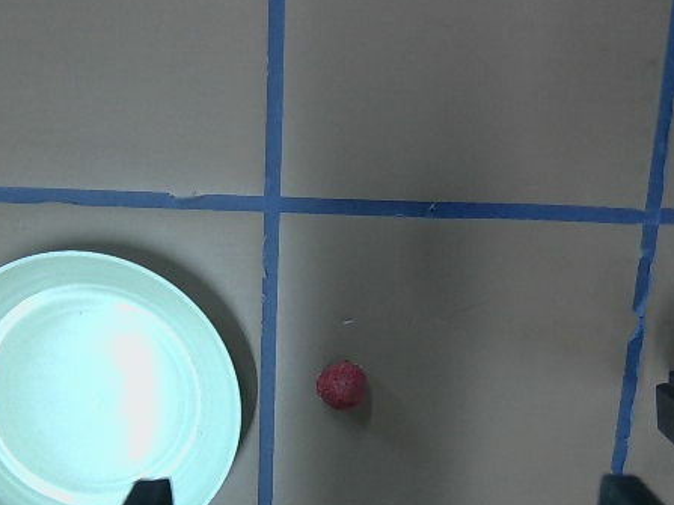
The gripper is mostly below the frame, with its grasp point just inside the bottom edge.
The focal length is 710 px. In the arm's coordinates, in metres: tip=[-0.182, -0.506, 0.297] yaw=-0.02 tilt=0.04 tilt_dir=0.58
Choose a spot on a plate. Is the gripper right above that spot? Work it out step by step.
Plate: at (77, 380)
Where the gripper would land: (345, 302)
Offset right in the image: about -0.172 m
Offset up in the image: about -0.046 m
Image right, in the arm's axes = (cos(yaw), sin(yaw)) = (cos(-0.02), sin(-0.02)) = (1.000, -0.020)
Image up, in the arm's axes = (-sin(yaw), cos(yaw)) = (0.020, 1.000)
Move = offset right * image right + offset up * image up = -0.172 * (1.000, -0.020) + (-0.046) * (0.020, 1.000) = (-0.173, -0.043) m
Target = tip + move = (-0.182, -0.506) + (-0.173, -0.043) = (-0.355, -0.549) m
Distance to move = sqrt((-0.173)^2 + (-0.043)^2) = 0.178 m
Lined up (within 0.02 m)? 0.178 >= 0.02, so no
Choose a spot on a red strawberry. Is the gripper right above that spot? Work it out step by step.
Red strawberry: at (343, 382)
Where the gripper would land: (345, 302)
Offset right in the image: about -0.002 m
Offset up in the image: about -0.046 m
Image right, in the arm's axes = (cos(yaw), sin(yaw)) = (cos(-0.02), sin(-0.02)) = (1.000, -0.020)
Image up, in the arm's axes = (-sin(yaw), cos(yaw)) = (0.020, 1.000)
Move = offset right * image right + offset up * image up = -0.002 * (1.000, -0.020) + (-0.046) * (0.020, 1.000) = (-0.003, -0.046) m
Target = tip + move = (-0.182, -0.506) + (-0.003, -0.046) = (-0.185, -0.552) m
Distance to move = sqrt((-0.003)^2 + (-0.046)^2) = 0.046 m
Lined up (within 0.02 m)? 0.046 >= 0.02, so no
